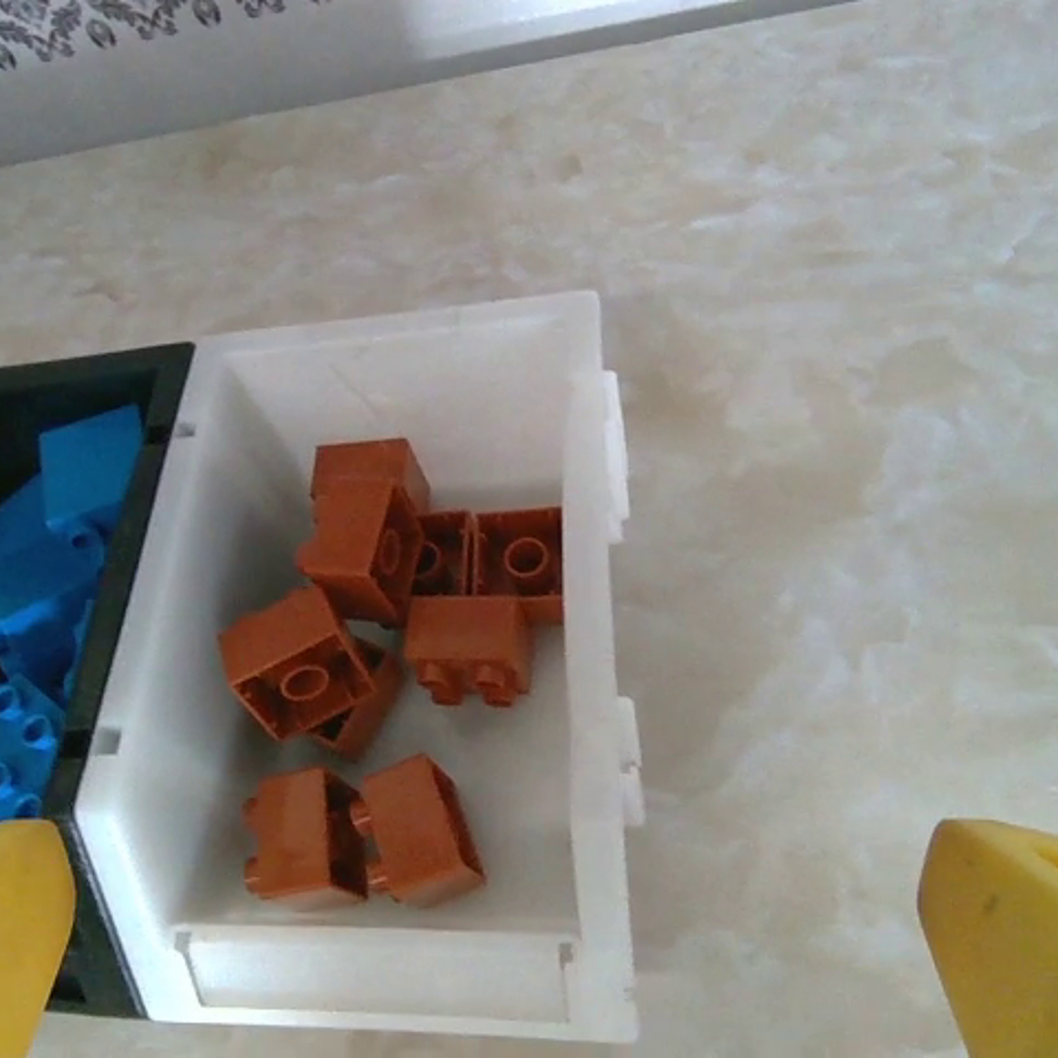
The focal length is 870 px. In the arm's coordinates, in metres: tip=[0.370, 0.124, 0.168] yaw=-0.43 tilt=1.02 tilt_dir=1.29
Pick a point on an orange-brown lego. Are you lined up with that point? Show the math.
Orange-brown lego: at (294, 662)
Where the gripper would land if it went straight down: (610, 963)
Gap right in the image ≈ -0.078 m
Gap up in the image ≈ 0.074 m
Image right, in the arm's axes = (cos(yaw), sin(yaw)) = (cos(-0.43), sin(-0.43)) = (0.909, -0.417)
Image up, in the arm's axes = (-sin(yaw), cos(yaw)) = (0.417, 0.909)
Move = gap right · image right + gap up · image up = -0.078 · (0.909, -0.417) + 0.074 · (0.417, 0.909) = (-0.040, 0.100) m
Goal = tip + move = (0.370, 0.124) + (-0.040, 0.100) = (0.330, 0.224) m
Length of the move = √((-0.040)² + 0.100²) = 0.108 m
Lined up (within 0.02 m)? 0.108 ≥ 0.02, so no
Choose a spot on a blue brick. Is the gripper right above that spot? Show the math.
Blue brick: at (87, 457)
Where the gripper would land if it went straight down: (610, 963)
Gap right in the image ≈ -0.143 m
Gap up in the image ≈ 0.138 m
Image right, in the arm's axes = (cos(yaw), sin(yaw)) = (cos(-0.43), sin(-0.43)) = (0.909, -0.417)
Image up, in the arm's axes = (-sin(yaw), cos(yaw)) = (0.417, 0.909)
Move = gap right · image right + gap up · image up = -0.143 · (0.909, -0.417) + 0.138 · (0.417, 0.909) = (-0.072, 0.185) m
Goal = tip + move = (0.370, 0.124) + (-0.072, 0.185) = (0.298, 0.309) m
Length of the move = √((-0.072)² + 0.185²) = 0.199 m
Lined up (within 0.02 m)? 0.199 ≥ 0.02, so no
